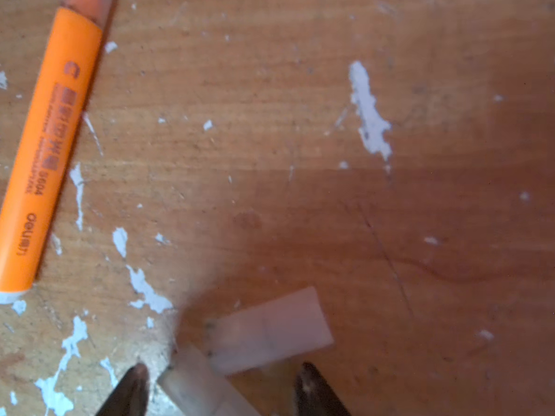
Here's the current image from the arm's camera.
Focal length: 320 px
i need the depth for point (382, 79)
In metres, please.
0.10 m
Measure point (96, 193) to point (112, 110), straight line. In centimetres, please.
3 cm
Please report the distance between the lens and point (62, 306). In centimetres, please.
11 cm
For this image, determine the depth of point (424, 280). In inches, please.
4 in
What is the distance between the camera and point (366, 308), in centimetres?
10 cm
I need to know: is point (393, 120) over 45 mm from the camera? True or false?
true
